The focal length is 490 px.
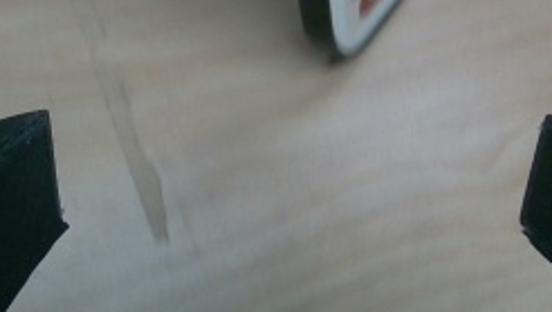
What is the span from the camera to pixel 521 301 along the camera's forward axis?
0.545 ft

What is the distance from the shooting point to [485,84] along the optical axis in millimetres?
210

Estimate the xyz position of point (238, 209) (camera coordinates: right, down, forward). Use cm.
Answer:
(-1.3, 1.9, 17.3)

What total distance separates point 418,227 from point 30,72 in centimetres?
16.4

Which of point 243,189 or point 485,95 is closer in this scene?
point 243,189

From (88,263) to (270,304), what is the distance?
6.1 centimetres

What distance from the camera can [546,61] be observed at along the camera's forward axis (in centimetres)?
21.9

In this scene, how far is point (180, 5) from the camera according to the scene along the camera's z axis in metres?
0.220

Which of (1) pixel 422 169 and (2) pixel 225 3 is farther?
(2) pixel 225 3

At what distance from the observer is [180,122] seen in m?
0.189

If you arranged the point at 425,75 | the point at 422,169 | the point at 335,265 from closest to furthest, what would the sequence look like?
the point at 335,265 < the point at 422,169 < the point at 425,75

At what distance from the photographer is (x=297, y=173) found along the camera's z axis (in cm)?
18.2

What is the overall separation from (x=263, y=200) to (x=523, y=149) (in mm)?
104

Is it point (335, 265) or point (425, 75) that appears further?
point (425, 75)

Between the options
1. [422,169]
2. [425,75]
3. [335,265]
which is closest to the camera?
[335,265]

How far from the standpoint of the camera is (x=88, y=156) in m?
0.179

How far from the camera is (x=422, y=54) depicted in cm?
21.6

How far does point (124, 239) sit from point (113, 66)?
76 mm

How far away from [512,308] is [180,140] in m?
0.126

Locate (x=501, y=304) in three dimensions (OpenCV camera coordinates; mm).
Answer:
(72, 47, 165)

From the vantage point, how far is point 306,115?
195 mm

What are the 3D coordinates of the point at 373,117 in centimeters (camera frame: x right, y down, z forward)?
(3.9, -1.6, 19.7)

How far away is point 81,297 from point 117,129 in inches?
2.49
